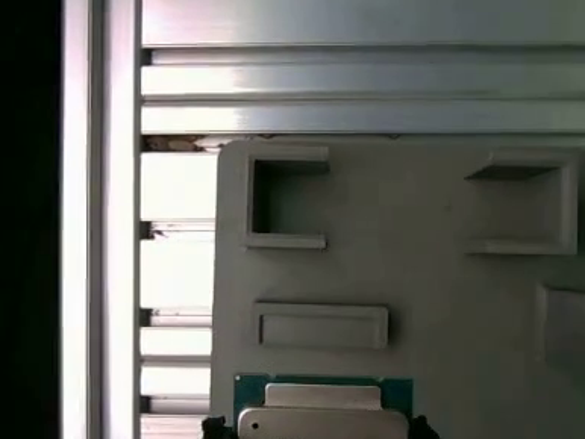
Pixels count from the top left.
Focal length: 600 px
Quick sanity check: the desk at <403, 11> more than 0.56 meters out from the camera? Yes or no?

No

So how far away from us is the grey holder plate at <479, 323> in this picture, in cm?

26

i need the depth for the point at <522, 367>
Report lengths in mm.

260

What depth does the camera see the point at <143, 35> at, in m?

0.28

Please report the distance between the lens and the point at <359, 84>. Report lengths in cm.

27

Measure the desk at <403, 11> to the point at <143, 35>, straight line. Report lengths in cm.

12

